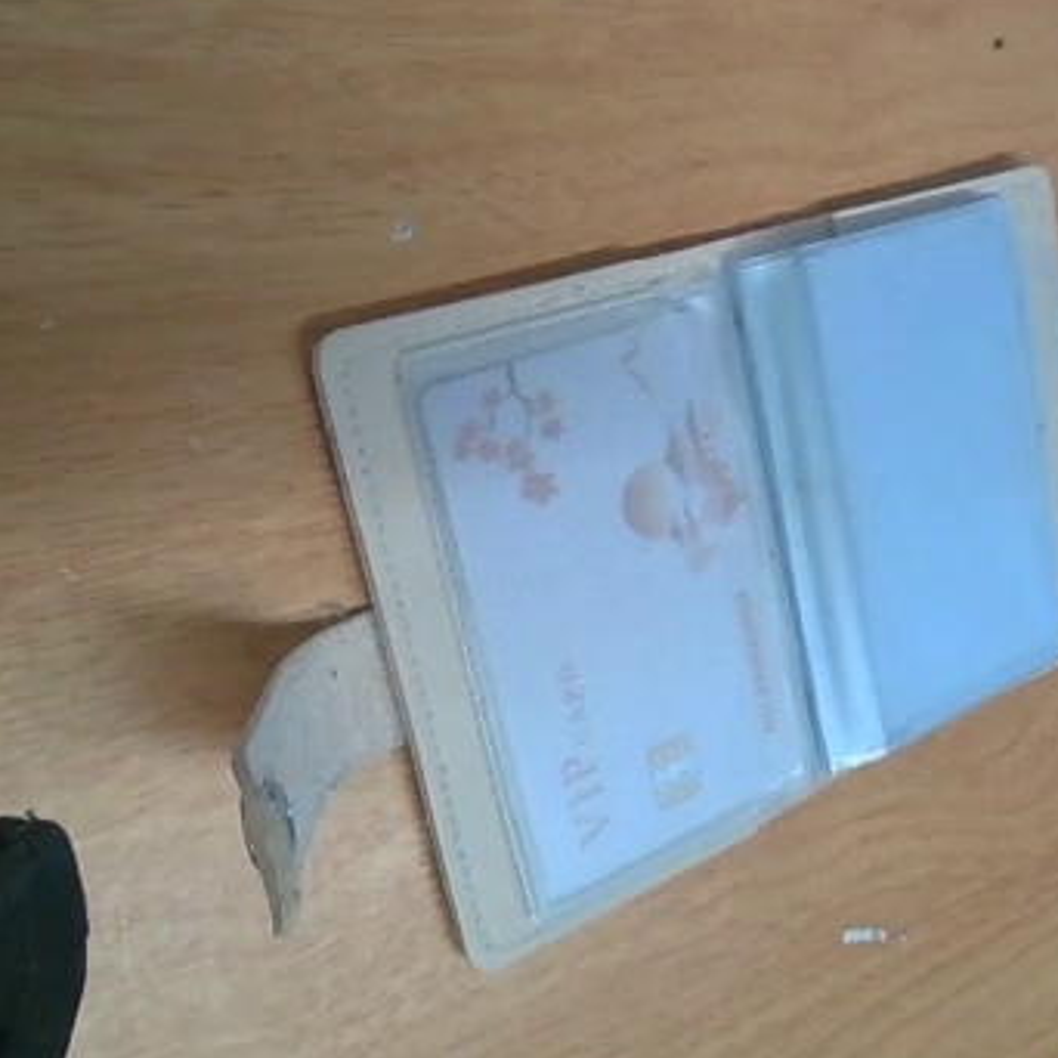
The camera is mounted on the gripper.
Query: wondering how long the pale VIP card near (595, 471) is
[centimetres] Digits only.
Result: 8.6
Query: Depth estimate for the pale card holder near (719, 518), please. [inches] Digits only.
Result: 8.2
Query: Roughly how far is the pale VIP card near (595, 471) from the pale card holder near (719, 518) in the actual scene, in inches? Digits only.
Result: 1.0
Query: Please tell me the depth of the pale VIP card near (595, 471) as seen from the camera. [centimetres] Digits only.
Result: 19.4
